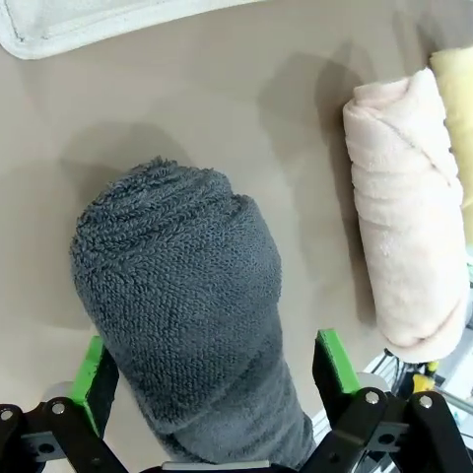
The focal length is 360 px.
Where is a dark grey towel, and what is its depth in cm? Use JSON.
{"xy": [175, 260], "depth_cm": 10.5}
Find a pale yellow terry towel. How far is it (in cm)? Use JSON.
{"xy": [469, 73], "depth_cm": 22.8}
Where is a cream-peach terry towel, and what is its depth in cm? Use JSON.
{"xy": [408, 187], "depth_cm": 18.5}
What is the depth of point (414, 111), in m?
0.170
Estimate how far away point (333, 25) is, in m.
0.201
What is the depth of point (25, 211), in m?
0.139
